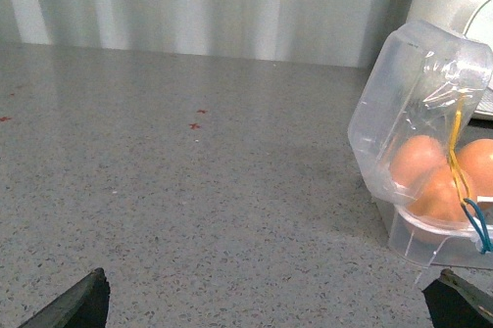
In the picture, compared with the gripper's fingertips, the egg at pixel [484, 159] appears higher.
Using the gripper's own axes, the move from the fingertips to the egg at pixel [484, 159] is 170 millimeters to the right, 42 millimeters down and 175 millimeters forward.
